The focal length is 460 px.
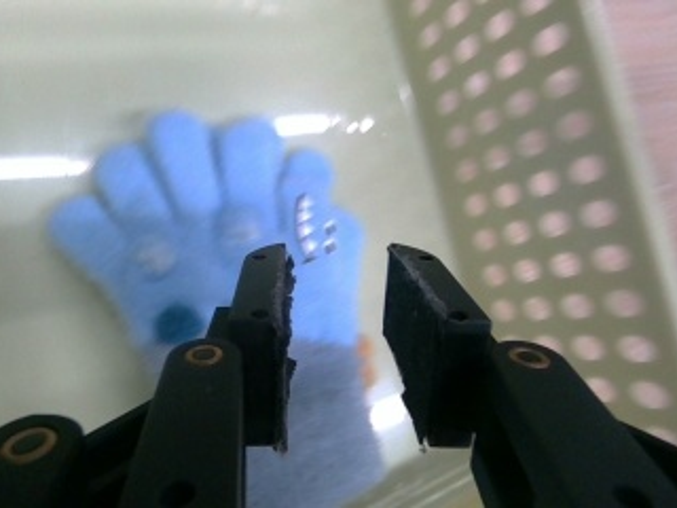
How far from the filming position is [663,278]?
14.8cm

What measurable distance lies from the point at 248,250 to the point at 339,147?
0.07m

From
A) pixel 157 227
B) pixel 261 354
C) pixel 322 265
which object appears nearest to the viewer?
pixel 261 354

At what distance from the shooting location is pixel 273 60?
7.44 inches

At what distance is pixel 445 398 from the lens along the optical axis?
0.07m

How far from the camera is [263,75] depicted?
0.609 feet

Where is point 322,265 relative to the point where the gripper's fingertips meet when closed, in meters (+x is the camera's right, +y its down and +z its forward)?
(-0.006, -0.002, 0.050)

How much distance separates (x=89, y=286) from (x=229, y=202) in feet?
0.18

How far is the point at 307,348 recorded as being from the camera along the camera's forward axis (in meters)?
0.16

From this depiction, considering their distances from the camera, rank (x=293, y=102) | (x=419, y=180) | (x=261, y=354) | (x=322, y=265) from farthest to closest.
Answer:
1. (x=419, y=180)
2. (x=293, y=102)
3. (x=322, y=265)
4. (x=261, y=354)

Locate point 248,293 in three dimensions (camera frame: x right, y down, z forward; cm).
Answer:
(-1.6, 0.7, 7.9)

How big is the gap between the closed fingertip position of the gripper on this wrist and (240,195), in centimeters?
6.0

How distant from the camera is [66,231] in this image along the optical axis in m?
0.14

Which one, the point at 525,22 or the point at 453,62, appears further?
the point at 453,62

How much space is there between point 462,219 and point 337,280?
0.07m

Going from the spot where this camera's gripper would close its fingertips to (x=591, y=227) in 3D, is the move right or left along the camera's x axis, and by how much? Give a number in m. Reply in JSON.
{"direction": "right", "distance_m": 0.084}

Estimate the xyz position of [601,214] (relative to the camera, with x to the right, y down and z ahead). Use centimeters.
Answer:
(8.6, -1.3, 15.7)

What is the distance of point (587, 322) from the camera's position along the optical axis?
16.8cm

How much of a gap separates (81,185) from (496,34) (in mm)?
159

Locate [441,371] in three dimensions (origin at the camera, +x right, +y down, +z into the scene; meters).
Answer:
(0.015, 0.017, 0.069)

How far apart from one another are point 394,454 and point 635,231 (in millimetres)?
118

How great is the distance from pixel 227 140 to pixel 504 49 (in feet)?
0.35

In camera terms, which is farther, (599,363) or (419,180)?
(419,180)

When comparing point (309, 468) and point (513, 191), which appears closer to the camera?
point (309, 468)

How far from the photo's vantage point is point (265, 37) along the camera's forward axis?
7.43 inches

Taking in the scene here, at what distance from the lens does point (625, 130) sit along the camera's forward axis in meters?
0.15

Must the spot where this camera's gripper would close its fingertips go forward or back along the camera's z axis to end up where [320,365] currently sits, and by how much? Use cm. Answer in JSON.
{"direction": "forward", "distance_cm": 4.7}
